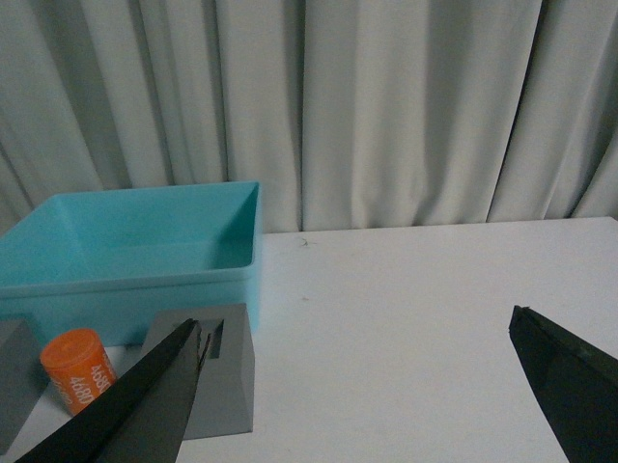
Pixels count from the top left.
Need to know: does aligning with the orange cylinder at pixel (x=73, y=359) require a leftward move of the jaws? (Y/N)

Y

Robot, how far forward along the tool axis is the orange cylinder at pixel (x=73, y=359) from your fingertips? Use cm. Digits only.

15.2

